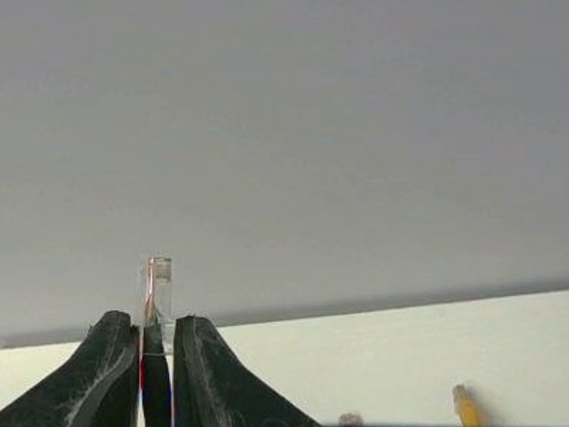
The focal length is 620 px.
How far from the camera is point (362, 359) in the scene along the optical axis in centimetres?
43.9

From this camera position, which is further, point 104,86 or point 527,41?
point 104,86

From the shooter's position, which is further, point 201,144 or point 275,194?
point 275,194

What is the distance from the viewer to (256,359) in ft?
1.579

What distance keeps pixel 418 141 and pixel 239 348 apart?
27.1 centimetres

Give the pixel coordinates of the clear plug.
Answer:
(157,283)

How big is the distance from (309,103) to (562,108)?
0.308ft

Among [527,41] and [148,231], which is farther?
[148,231]

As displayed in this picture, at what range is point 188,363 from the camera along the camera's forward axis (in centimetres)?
10.6

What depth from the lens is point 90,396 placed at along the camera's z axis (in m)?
0.086

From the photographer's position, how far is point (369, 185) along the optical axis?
1.028 feet

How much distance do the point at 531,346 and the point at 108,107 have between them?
0.284 metres

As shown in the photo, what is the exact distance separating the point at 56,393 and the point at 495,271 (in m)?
0.343

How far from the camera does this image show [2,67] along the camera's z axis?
242mm

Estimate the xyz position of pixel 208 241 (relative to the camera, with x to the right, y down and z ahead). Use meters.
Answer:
(-0.048, 0.017, 0.382)

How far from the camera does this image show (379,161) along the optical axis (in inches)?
11.58

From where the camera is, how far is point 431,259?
385mm

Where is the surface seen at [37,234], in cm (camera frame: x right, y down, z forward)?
(-16.2, 1.3, 38.6)
